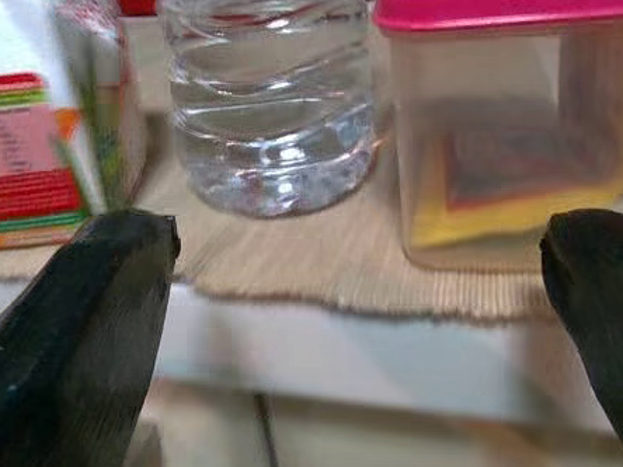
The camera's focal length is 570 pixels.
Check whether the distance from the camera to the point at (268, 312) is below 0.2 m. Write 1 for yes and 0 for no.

1

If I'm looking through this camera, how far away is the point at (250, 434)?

0.192 m

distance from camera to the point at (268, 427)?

0.188 m

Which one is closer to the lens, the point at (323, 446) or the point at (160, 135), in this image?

The point at (323, 446)

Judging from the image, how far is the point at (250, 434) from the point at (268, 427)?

0.009 m

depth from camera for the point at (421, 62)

0.113 m

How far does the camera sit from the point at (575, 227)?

0.092 m

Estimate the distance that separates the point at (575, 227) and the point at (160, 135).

0.169 m

